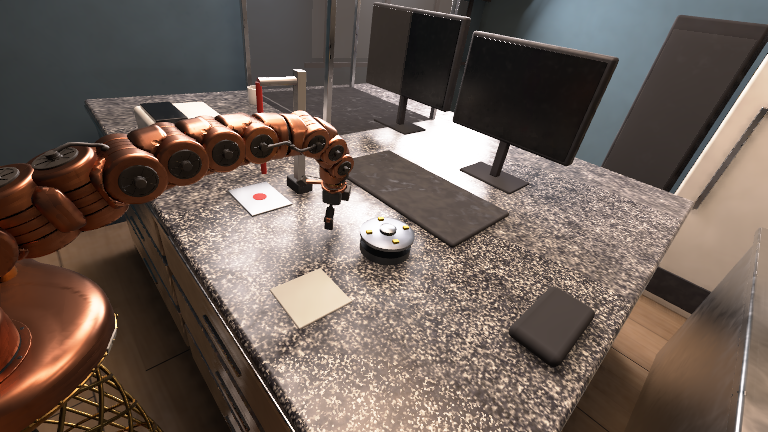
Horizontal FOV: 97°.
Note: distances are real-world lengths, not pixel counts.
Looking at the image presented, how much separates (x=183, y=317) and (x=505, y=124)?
1.477 meters

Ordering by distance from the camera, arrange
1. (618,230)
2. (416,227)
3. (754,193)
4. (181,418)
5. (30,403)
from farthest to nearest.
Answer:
(754,193)
(181,418)
(618,230)
(416,227)
(30,403)

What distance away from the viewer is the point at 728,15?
256.5cm

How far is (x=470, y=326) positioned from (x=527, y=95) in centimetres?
93.9

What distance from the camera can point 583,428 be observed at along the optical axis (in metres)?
1.551

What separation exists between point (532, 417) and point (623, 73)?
3.546 metres

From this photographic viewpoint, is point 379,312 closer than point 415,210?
Yes

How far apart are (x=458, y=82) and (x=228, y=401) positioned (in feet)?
13.304

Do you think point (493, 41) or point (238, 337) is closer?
point (238, 337)

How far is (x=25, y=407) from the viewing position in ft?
1.639

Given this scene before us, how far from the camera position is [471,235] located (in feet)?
3.592

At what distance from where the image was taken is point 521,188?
1.475m

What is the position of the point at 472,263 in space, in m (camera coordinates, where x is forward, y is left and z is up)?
(0.996, -0.257, -0.138)

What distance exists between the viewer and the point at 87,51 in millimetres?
1832

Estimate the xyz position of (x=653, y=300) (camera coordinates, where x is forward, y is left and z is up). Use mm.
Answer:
(2357, -1852, -581)

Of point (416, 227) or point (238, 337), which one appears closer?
point (238, 337)

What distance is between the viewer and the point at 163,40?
6.662 feet

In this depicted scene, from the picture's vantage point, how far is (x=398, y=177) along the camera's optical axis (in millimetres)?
1374

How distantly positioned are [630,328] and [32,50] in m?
3.621

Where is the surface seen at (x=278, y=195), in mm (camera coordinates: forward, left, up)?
(1158, 356, 69)

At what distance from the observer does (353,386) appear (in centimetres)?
63.7

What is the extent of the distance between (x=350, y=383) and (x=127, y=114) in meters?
1.690

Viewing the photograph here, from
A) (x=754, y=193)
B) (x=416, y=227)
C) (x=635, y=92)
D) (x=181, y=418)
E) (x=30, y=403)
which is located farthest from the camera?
(x=635, y=92)
